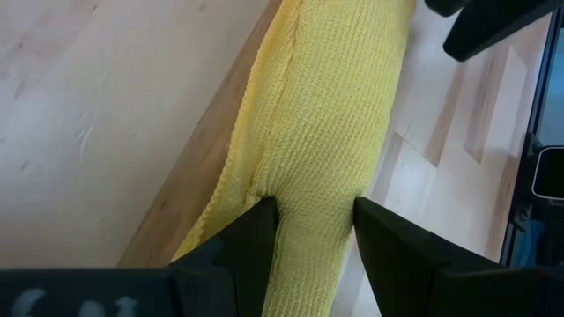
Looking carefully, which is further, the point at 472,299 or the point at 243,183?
the point at 243,183

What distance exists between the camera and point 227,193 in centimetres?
9.9

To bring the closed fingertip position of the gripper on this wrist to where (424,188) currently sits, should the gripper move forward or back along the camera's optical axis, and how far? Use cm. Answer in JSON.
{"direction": "forward", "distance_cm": 7.9}

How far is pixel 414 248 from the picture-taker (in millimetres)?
65

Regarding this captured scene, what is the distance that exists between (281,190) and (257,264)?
0.029 meters

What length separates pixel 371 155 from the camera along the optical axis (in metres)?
0.107

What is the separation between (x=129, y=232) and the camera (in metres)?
0.103

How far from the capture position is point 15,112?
0.088m

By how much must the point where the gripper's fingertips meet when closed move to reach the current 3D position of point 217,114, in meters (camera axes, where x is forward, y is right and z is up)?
(0.010, -0.038, 0.039)

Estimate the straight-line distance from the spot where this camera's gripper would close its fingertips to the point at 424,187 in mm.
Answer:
115

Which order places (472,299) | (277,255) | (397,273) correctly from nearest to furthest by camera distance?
1. (472,299)
2. (397,273)
3. (277,255)

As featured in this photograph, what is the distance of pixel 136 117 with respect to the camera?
0.343 ft

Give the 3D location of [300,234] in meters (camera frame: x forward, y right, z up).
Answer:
(0.098, 0.005, -0.025)

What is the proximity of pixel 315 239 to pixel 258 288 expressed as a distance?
0.090ft

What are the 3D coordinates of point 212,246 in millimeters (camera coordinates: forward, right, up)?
(67, -17, -20)

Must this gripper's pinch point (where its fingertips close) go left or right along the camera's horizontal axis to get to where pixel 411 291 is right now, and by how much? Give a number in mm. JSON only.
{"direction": "right", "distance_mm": 19}

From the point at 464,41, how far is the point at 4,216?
7.32 inches

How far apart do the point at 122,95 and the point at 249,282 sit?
80mm

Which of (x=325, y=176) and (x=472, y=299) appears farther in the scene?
(x=325, y=176)

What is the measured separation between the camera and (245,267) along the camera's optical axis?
6.5cm

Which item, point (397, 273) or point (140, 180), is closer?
point (397, 273)

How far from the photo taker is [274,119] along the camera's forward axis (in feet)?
0.330

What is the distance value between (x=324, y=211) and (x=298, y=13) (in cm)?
7.2

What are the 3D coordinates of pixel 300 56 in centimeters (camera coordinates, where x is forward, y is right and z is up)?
(10.2, 0.6, 3.7)

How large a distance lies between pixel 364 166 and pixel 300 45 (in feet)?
0.163

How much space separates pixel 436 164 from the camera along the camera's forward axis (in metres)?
0.195

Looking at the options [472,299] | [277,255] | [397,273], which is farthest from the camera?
[277,255]
